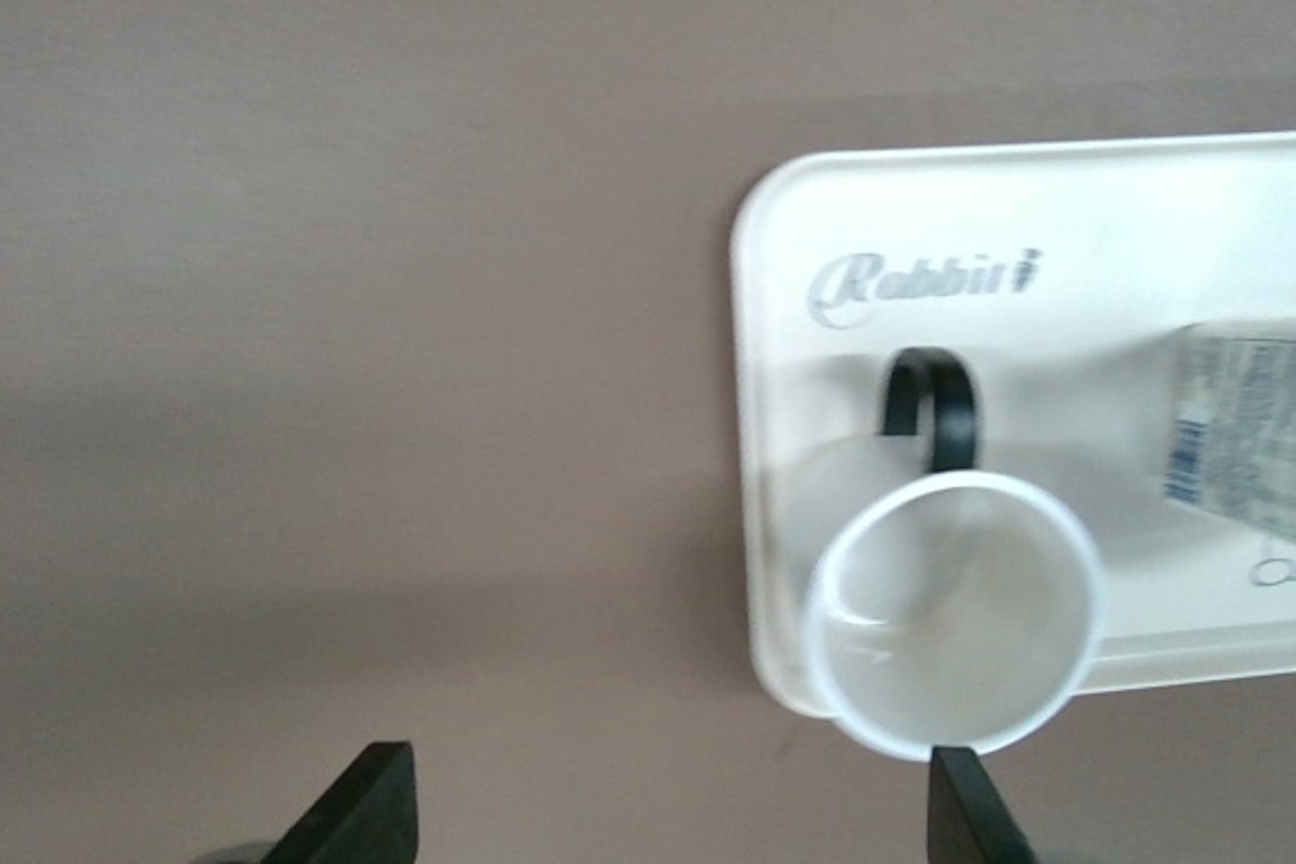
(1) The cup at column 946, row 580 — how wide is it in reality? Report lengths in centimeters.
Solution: ~8.8 centimeters.
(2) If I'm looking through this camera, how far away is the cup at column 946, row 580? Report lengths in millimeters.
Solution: ~355 millimeters.
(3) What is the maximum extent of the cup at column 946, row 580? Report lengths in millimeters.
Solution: ~124 millimeters.
